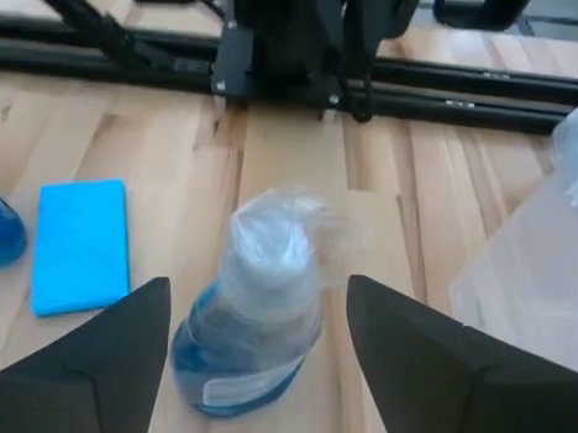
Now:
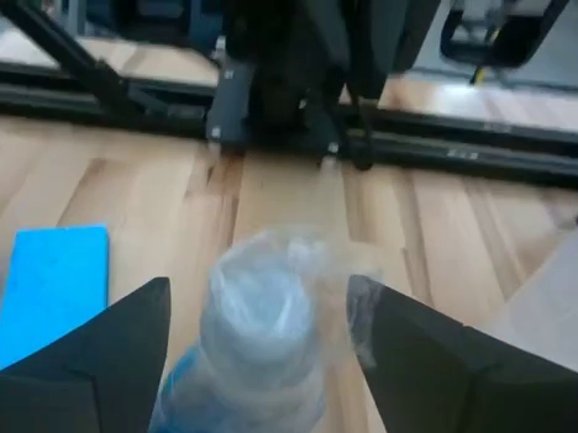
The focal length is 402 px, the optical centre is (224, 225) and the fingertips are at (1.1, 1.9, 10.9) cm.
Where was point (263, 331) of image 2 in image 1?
[271, 265]
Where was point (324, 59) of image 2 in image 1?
[322, 40]
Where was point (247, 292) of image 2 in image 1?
[259, 236]
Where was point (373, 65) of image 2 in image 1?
[363, 44]
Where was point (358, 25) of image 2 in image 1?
[353, 1]
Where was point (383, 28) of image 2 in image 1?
[373, 5]
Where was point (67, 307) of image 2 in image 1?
[92, 256]
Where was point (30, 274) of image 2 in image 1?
[55, 226]
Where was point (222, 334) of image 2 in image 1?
[239, 267]
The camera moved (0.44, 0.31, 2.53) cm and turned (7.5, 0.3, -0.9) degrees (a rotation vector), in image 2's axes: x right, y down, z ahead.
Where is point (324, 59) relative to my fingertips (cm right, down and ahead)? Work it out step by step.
In image 1: (322, 40)
Lens distortion: small
Without the rotation = (322, 40) rotated by (-7.5, -0.3, 0.9) degrees = (317, 102)
Disparity in y = 102 - 59 = 43 px
Pixels from centre = 102 - 225 = -123 px
Depth = (focal length × move down - pixels from centre × move ahead) / disparity = (402 × 0.31 - (-123) × 2.53) / 43 = (124.62 - (-311.19)) / 43 = 435.81 / 43 = 10.1 cm
Right of the camera = (x - centre x) × depth / focal length = (324 - 224) × 10.1 / 402 = 2.5 cm
Down from the camera = (y - centre y) × depth / focal length = (59 - 225) × 10.1 / 402 = -4.2 cm
From the fingertips = (right, down, depth) - fingertips = (2.5, -4.2, 10.1) - (1.1, 1.9, 10.9) = (1.4, -6.1, -0.8) cm
Between the fingers? no
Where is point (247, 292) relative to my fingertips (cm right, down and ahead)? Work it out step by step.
In image 1: (259, 236)
Lens distortion: small
Without the rotation = (259, 236) rotated by (-7.5, -0.3, 0.9) degrees = (257, 290)
Disparity in x = 257 - 247 = 10 px
Pixels from centre = 257 - 224 = 33 px
Depth = (focal length × move right - pixels from centre × move ahead) / disparity = (402 × 0.44 - 33 × 2.53) / 10 = (176.88 - 83.49) / 10 = 93.39 / 10 = 9.3 cm
Right of the camera = (x - centre x) × depth / focal length = (247 - 224) × 9.3 / 402 = 0.5 cm
Down from the camera = (y - centre y) × depth / focal length = (292 - 225) × 9.3 / 402 = 1.6 cm
From the fingertips = (right, down, depth) - fingertips = (0.5, 1.6, 9.3) - (1.1, 1.9, 10.9) = (-0.6, -0.3, -1.6) cm
Between the fingers? yes
